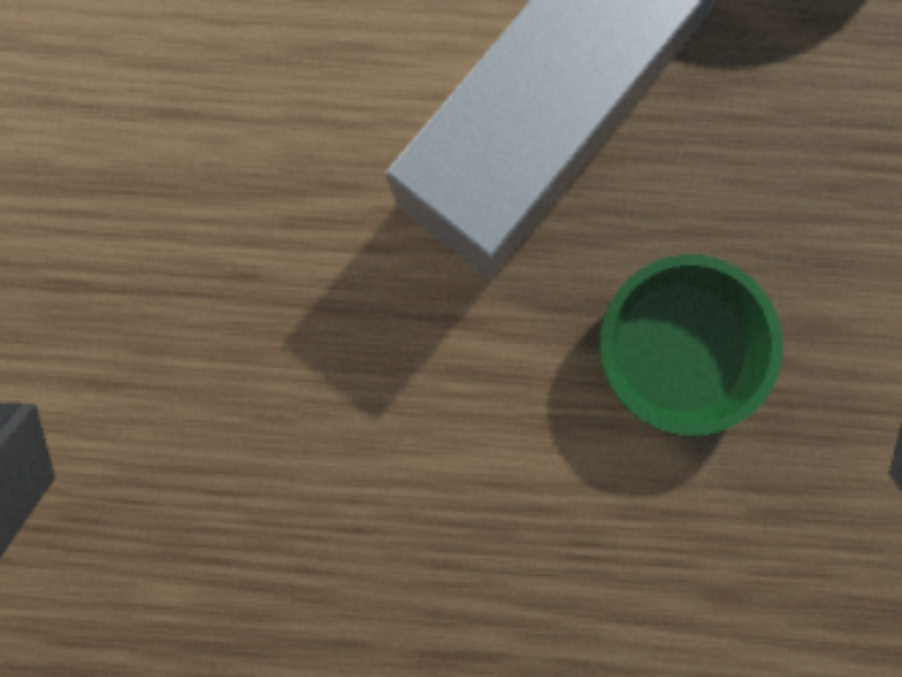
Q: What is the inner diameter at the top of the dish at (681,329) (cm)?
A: 4.8
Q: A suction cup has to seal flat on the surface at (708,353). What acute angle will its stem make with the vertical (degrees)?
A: 0
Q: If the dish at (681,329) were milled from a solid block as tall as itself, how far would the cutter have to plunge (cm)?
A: 1.4
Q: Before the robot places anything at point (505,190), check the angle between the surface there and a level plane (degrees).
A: 0
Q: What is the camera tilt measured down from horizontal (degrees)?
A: 84
